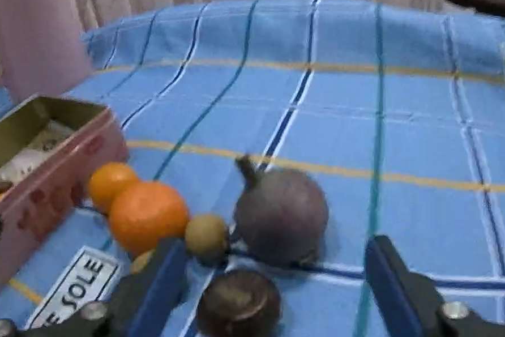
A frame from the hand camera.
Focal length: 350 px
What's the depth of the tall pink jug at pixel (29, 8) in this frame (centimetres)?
The depth is 35.0 centimetres.
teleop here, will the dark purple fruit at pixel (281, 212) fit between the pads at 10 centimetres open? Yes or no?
Yes.
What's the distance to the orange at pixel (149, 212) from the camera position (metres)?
The orange at pixel (149, 212) sits about 0.177 metres away.
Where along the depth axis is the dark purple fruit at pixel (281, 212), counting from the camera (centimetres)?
Maybe 15.8 centimetres.
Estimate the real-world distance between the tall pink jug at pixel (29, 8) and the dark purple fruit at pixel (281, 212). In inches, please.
Roughly 17.4 inches in a straight line.
